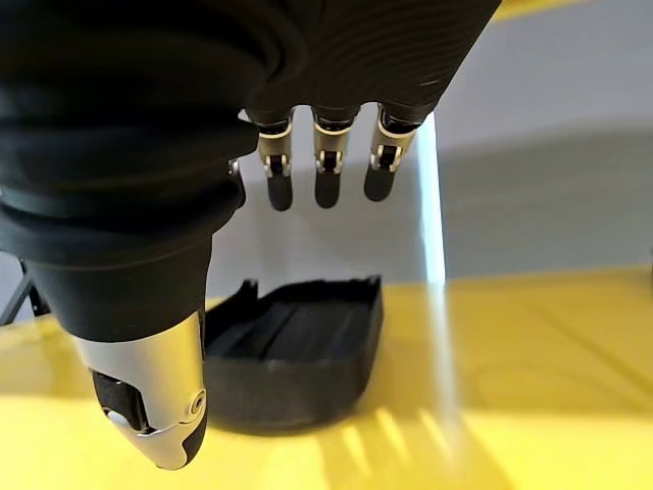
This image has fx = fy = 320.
If I'm looking through this camera, how far away is pixel (517, 346)?
A. 287 mm B. 2421 mm C. 1189 mm D. 584 mm
A
What depth would a depth sensor at the camera report for pixel (110, 311)?
A. 212 mm B. 116 mm C. 63 mm D. 34 mm
C
Find the depth of pixel (644, 433).
A. 98 mm B. 280 mm C. 166 mm
C
Please compute the straight-line distance between pixel (202, 412) and pixel (623, 450).
A. 384 mm B. 206 mm C. 1335 mm D. 716 mm
B
